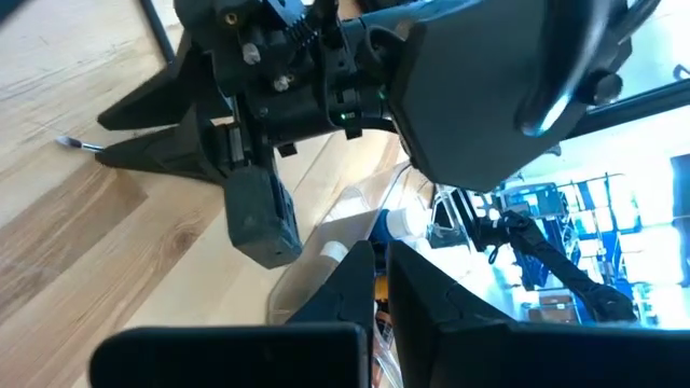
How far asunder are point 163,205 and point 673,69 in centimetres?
503.4

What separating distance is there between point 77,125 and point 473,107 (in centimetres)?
21.9

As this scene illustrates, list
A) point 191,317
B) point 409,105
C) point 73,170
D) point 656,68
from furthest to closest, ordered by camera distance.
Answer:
point 656,68 → point 191,317 → point 73,170 → point 409,105

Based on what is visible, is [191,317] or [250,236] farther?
[191,317]

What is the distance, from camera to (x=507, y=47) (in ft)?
0.36

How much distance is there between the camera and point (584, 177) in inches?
166.53

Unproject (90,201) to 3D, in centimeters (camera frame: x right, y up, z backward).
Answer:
(-14.8, -0.2, -20.0)

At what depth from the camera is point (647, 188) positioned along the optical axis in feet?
13.20

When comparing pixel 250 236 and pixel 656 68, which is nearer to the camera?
pixel 250 236

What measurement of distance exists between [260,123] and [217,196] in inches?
4.51

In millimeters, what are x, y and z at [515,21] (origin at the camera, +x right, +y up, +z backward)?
(51, 53, -105)

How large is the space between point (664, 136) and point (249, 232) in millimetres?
5131

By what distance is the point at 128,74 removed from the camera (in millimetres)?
237

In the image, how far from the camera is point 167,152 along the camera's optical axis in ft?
0.60

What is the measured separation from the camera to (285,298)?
308mm

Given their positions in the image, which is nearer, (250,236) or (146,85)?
(250,236)

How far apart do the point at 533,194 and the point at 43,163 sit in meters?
4.94

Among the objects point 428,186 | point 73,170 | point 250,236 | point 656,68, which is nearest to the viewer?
point 250,236

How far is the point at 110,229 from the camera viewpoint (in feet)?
0.67

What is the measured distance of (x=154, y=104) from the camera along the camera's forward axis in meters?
0.20

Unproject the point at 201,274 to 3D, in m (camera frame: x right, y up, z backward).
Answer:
(-0.104, -0.055, -0.248)

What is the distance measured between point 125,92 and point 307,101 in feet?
0.46

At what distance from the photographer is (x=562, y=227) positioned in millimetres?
4437
